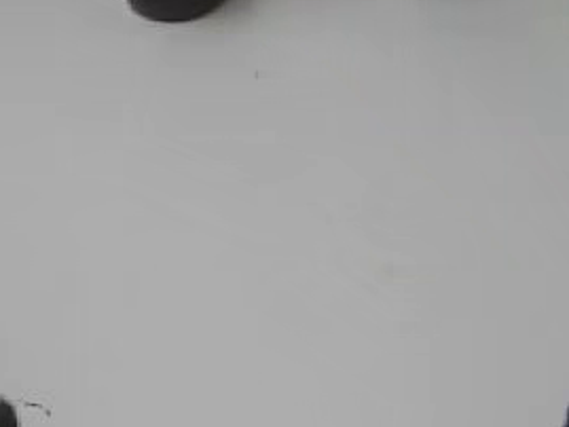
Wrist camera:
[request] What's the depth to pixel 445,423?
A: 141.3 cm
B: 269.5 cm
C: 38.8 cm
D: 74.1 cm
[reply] C
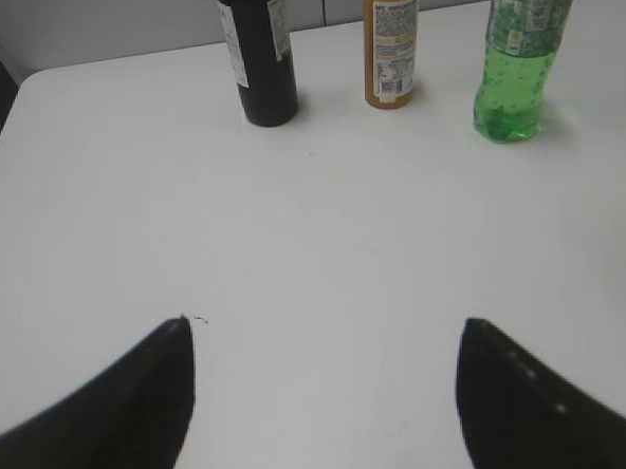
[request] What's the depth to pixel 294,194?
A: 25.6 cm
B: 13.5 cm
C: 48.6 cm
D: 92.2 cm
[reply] C
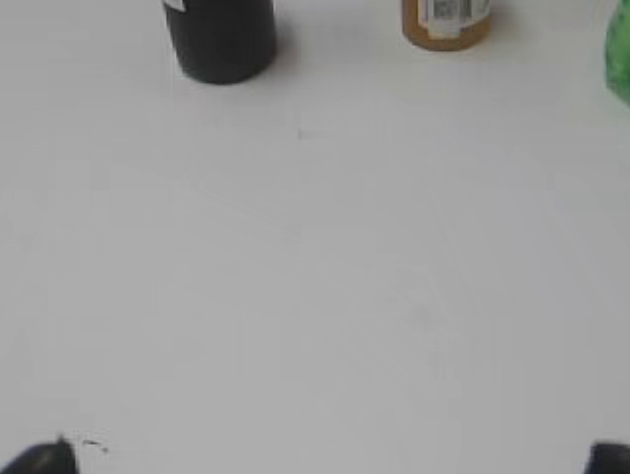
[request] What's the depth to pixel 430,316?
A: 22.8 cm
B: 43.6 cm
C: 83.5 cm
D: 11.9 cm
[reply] B
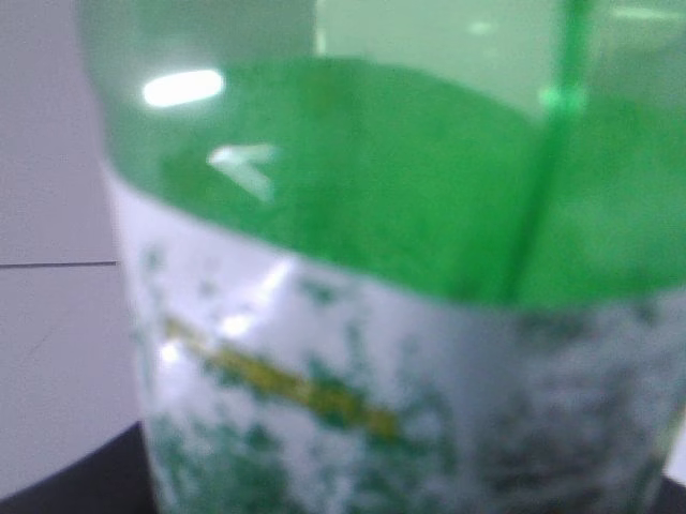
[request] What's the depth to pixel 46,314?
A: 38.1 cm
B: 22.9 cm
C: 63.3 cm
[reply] A
